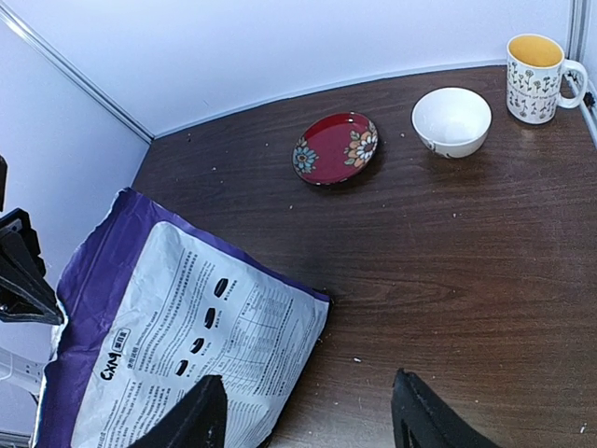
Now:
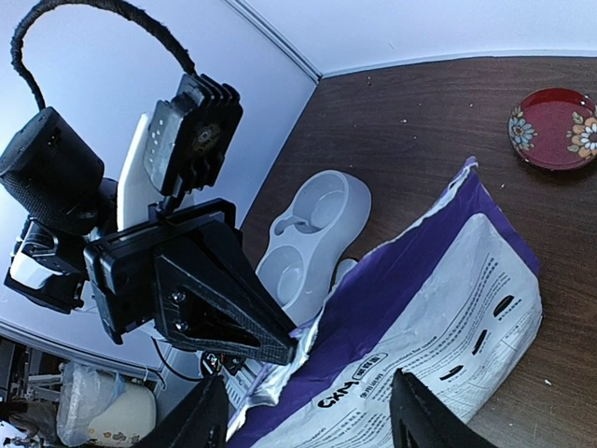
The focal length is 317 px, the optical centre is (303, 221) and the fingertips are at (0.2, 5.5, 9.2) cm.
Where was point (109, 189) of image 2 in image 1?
out of view
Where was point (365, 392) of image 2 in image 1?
[129, 363]
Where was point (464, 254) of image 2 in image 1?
[156, 250]
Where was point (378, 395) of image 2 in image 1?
[142, 366]
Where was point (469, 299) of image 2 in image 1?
[174, 282]
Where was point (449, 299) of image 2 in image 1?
[156, 283]
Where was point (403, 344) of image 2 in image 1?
[134, 319]
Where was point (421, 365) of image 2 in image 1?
[163, 338]
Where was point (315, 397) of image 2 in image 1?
[94, 368]
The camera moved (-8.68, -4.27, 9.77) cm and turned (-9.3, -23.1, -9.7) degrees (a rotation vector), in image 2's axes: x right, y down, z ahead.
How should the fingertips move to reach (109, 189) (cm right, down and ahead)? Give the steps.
Match in image 1: out of view, so can't triangulate
Depth ≈ 20.2 cm
Right of the camera ≈ -14.2 cm
Down from the camera ≈ -2.3 cm
Offset = (right, down, depth) − fingertips = (-14.2, -2.3, 20.2) − (0.2, 5.5, 9.2) = (-14.4, -7.8, 11.0) cm
Between the fingers? no
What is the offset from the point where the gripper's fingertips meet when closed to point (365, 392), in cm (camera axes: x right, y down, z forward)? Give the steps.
Match in image 1: (129, 363)
Lens distortion: large, but it mostly cancels out here
With the camera's turn undone = (129, 363) rotated by (9.3, 23.1, 9.7) degrees = (262, 275)
Shift in y = 275 − 392 = -117 px
Pixels from centre = 275 − 221 = 54 px
Depth = (focal length × move down − pixels from centre × move ahead) ÷ shift = (317 × (-4.27) − 54 × 9.77) ÷ (-117) = (-1353.59 − 527.58) ÷ (-117) = -1881.17 ÷ (-117) = 16.1 cm
Right of the camera ≈ 3.5 cm
Down from the camera ≈ 9.8 cm
Offset = (right, down, depth) − fingertips = (3.5, 9.8, 16.1) − (0.2, 5.5, 9.2) = (3.3, 4.3, 6.9) cm
Between the fingers? no
